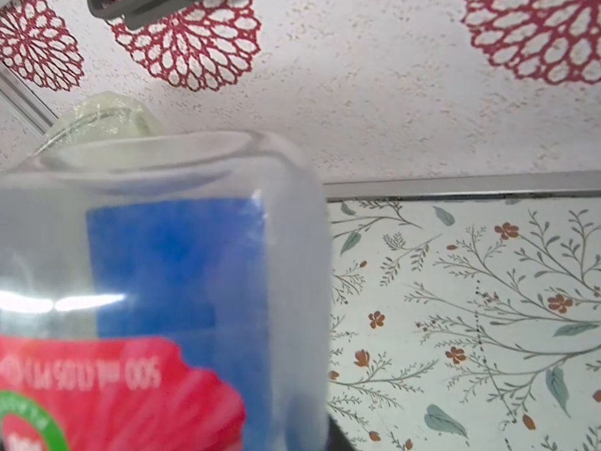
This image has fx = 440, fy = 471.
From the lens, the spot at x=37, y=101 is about 69cm away.
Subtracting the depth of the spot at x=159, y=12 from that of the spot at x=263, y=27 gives 13cm.
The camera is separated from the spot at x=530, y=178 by 55cm.
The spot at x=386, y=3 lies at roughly 43cm from the camera.
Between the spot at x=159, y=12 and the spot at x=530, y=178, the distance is 42cm.
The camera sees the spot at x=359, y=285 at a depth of 54cm.
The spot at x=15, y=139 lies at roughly 68cm from the camera.
